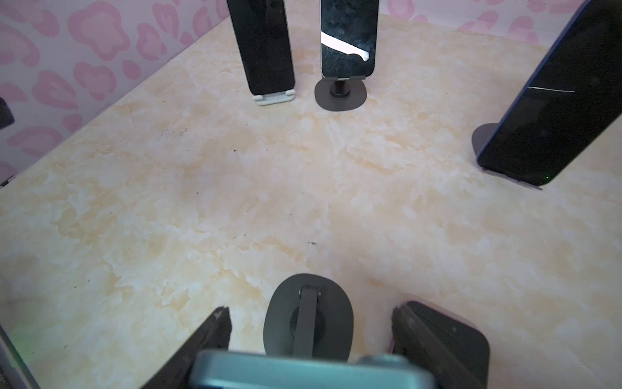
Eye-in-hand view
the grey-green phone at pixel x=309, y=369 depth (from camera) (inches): 2.4
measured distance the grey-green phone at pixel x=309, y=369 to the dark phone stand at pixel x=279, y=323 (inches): 6.4
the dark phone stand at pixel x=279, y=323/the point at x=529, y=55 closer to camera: dark phone stand at pixel x=279, y=323
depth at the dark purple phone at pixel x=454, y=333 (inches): 7.2
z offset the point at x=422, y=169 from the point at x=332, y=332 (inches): 2.9
